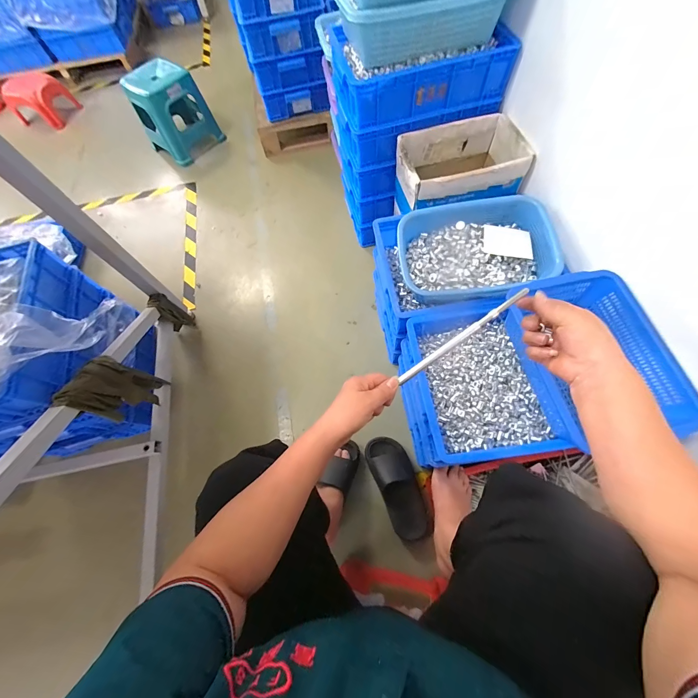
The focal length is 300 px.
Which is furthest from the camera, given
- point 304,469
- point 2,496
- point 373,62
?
point 373,62

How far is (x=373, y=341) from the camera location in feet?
3.291

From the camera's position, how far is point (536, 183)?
2.440 feet

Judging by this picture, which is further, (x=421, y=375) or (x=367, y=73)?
(x=367, y=73)

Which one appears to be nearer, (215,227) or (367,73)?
(367,73)

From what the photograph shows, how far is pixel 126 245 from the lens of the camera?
1200 mm

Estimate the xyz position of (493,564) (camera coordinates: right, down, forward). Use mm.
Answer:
(185, 276, 379)

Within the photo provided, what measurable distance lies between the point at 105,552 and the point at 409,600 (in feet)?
3.507

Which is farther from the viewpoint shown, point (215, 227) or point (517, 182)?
point (215, 227)

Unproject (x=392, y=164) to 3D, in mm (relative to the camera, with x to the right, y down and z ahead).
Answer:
(128, -548, 878)

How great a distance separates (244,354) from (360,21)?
2.940 ft

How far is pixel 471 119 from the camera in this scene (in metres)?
0.800

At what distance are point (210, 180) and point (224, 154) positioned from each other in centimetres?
20.5

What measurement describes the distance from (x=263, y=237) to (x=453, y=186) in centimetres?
79.5

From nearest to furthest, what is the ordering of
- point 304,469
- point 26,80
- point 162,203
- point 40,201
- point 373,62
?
point 304,469 < point 40,201 < point 373,62 < point 162,203 < point 26,80

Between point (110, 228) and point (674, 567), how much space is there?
71.54 inches

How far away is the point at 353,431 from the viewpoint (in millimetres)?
373

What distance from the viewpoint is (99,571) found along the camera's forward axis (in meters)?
1.006

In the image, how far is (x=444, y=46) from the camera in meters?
0.684

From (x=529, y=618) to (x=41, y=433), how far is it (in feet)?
2.438

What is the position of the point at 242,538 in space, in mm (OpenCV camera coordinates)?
(-111, 198, 310)

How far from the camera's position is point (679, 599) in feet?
0.747

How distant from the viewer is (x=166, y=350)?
0.904 metres
